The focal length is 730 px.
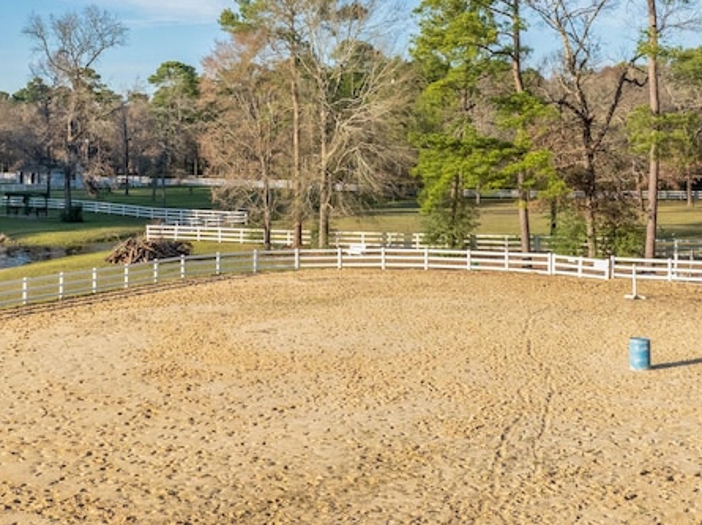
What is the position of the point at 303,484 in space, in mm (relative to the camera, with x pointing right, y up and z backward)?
(-638, -2938, -9818)

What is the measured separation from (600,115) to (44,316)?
1262 inches

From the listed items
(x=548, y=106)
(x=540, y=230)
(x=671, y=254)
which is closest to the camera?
(x=548, y=106)

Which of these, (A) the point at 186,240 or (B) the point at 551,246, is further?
(A) the point at 186,240

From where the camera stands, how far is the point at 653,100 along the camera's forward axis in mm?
28483

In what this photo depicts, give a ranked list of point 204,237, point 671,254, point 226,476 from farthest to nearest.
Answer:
point 204,237
point 671,254
point 226,476

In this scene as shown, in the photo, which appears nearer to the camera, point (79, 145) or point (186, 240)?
point (186, 240)

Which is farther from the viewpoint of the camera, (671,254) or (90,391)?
(671,254)

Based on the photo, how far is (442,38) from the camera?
2984 centimetres

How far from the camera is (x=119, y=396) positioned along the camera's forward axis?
43.9 ft

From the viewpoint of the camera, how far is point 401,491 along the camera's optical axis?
9730 millimetres

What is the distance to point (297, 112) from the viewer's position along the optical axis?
3418cm

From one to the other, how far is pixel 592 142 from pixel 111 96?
60.0 m

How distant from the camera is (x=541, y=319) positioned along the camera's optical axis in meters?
21.0

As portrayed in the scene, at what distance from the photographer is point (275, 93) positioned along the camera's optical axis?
36.5 meters

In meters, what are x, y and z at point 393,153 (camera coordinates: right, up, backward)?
(1.97, 5.09, -33.82)

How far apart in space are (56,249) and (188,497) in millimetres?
35372

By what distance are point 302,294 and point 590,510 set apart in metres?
16.5

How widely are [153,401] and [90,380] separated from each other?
1939 mm

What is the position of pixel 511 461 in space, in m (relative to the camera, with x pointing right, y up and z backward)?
(2.30, -2.85, -10.84)

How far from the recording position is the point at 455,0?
29496 mm

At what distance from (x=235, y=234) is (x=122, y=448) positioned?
31.7 m

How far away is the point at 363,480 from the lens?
32.9 ft
